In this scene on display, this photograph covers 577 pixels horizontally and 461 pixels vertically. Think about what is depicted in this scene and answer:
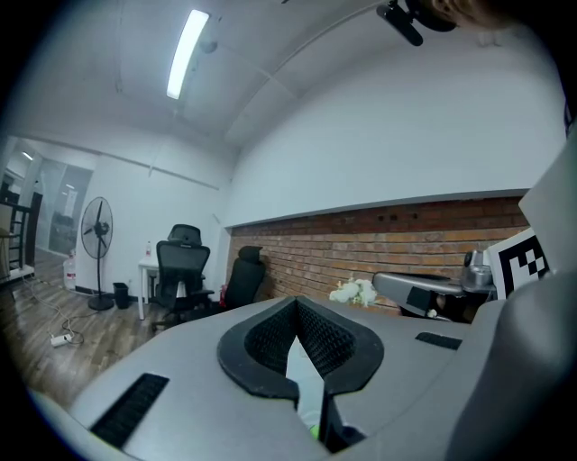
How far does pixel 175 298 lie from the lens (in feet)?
3.15

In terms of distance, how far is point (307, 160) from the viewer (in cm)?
106.1

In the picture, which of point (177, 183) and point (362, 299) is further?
point (177, 183)

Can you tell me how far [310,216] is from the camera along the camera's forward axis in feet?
3.68

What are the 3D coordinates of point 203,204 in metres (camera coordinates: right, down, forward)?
(-1.596, -0.421, 2.141)

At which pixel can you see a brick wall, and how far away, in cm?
[380,237], 71.8 cm

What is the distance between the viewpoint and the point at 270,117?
1.81 meters

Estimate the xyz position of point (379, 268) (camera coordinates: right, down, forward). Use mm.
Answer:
(482, 228, 686)

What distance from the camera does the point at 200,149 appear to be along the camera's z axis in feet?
6.76

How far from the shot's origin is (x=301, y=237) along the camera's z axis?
115.2 cm

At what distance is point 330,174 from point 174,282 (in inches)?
65.23

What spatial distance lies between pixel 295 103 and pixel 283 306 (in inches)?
86.71

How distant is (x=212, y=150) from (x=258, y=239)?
2.09 metres

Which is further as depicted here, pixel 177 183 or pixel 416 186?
pixel 177 183

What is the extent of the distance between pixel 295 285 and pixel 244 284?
50.6 cm

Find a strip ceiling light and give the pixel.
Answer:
(187, 52)

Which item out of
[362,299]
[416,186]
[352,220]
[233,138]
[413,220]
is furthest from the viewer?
[233,138]

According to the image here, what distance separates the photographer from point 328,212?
2.978 ft

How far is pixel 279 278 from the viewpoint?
1.24 m
